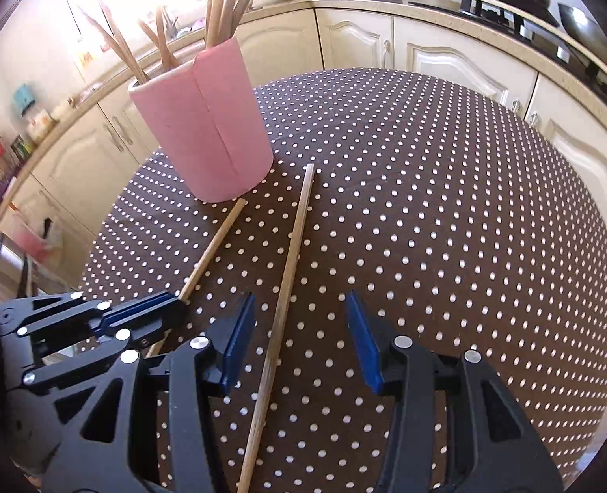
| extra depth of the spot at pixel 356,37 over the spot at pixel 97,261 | 15.0 inches |
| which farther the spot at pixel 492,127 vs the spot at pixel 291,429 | the spot at pixel 492,127 |
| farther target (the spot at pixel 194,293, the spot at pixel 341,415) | the spot at pixel 194,293 |
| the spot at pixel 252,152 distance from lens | 6.3 inches |
